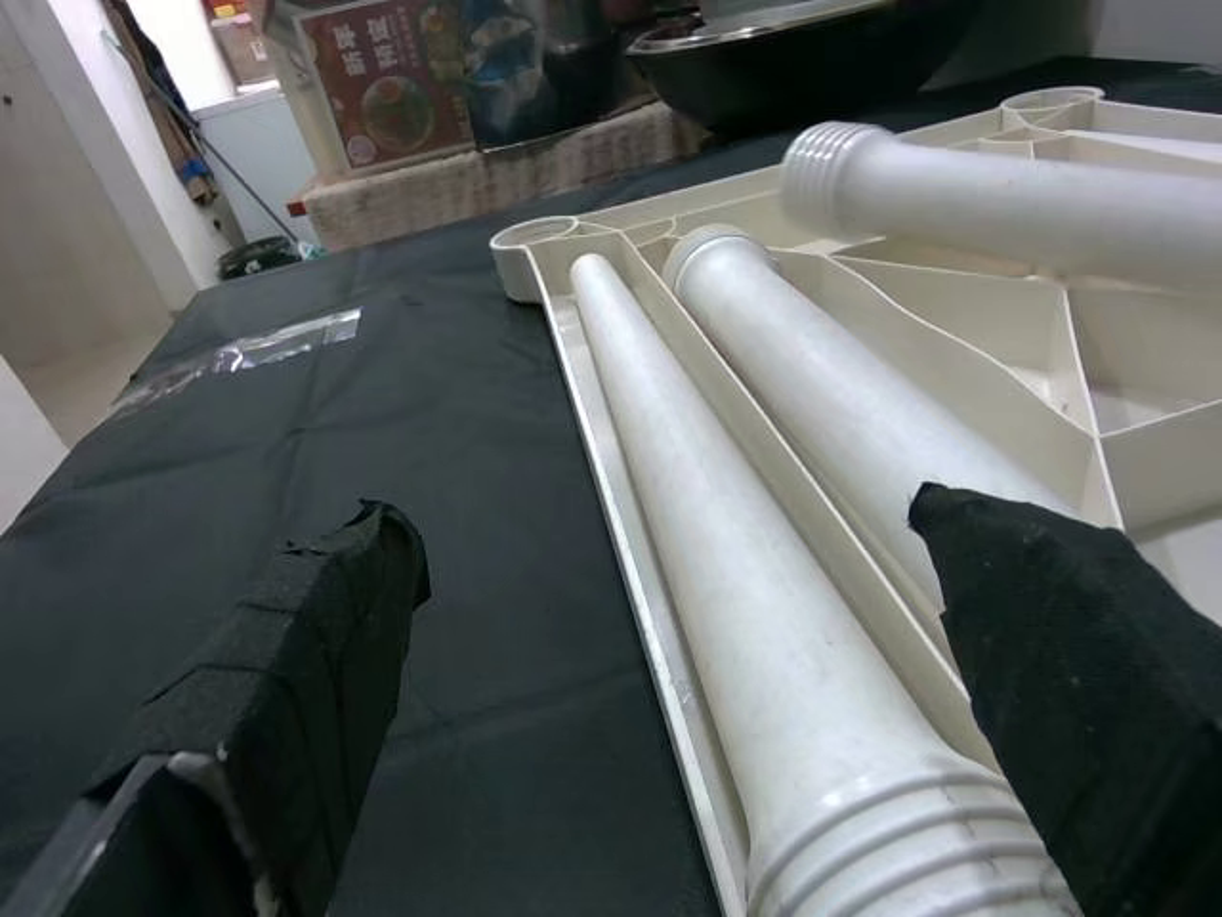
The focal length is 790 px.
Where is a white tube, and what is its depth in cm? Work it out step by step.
Location: (1072, 218)
Endpoints: (997, 254), (1012, 156)
Apparent size = √((1012 − 997)² + (254 − 156)²) = 99 px
True size ≈ 3.5 cm
Distance from the camera = focal length × true size ÷ apparent size = 790 × 3.5 ÷ 99 = 27.9 cm
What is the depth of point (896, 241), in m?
0.331
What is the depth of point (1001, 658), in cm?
8.3
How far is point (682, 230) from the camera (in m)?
0.438
